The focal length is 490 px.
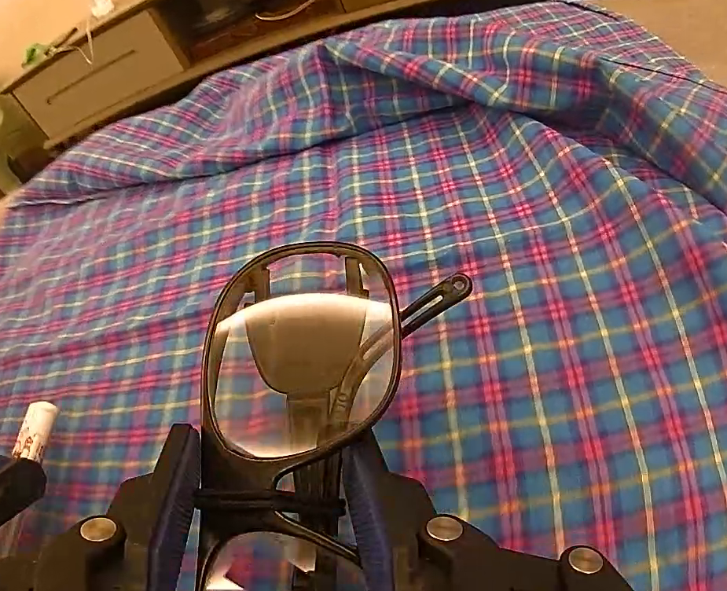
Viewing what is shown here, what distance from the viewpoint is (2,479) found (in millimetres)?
135

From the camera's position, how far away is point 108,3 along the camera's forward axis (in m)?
1.19

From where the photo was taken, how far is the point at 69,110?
1.29 m

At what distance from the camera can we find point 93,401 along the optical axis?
202 mm

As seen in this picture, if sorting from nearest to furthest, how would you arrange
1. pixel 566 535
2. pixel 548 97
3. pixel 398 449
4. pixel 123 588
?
pixel 123 588
pixel 566 535
pixel 398 449
pixel 548 97

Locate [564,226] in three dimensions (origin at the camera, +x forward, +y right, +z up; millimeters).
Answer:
(187, 84, 28)

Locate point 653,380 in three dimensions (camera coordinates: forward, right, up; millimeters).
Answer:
(140, 99, -27)

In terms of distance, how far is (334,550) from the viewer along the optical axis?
3.95 inches

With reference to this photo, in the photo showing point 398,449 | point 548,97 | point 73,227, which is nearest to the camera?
point 398,449

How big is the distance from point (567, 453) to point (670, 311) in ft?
0.21

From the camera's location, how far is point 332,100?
0.26 meters

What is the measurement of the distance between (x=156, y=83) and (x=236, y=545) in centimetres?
149.5

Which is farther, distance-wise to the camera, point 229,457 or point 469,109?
point 469,109

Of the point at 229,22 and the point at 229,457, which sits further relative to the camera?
the point at 229,22

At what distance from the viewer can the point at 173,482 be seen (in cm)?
8.5

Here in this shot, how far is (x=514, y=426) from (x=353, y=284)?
0.07 meters

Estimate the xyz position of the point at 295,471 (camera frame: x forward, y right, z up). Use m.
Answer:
(0.101, -0.014, -0.039)

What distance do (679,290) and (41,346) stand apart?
1.050ft

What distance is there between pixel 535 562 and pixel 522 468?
0.07m

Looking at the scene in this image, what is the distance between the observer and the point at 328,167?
10.06 inches

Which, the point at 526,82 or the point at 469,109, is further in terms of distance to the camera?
the point at 469,109

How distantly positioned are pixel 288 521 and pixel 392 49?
0.23m

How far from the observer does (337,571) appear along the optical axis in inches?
3.93
